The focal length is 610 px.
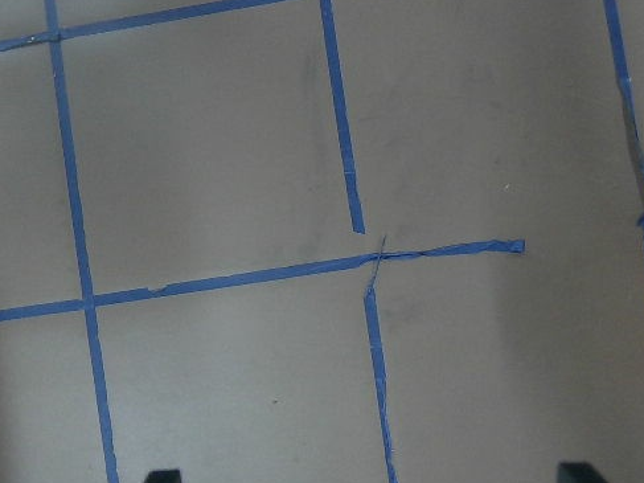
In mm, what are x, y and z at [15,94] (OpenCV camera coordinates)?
(-273, -131, 548)

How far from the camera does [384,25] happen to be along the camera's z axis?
532mm

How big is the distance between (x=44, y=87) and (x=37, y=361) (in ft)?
0.797

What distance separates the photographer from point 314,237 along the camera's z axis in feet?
1.737

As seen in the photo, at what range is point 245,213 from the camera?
53.4 centimetres

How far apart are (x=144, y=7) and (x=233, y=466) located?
0.409 m

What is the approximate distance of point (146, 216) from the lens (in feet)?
1.766

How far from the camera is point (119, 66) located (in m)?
0.544

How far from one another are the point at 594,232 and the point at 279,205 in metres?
0.266

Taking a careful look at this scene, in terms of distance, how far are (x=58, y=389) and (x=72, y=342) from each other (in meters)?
0.044

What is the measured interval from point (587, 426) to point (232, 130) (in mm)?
393

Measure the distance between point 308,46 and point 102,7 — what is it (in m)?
0.187

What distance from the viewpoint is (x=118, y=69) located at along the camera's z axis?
0.544 metres

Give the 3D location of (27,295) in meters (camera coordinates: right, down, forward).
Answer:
(-0.262, 0.048, 0.542)

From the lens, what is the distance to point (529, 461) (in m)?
0.513

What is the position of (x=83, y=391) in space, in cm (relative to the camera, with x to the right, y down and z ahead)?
(-21.0, 13.2, 53.6)

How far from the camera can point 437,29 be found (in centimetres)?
52.9

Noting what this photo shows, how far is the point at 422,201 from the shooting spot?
0.525 meters
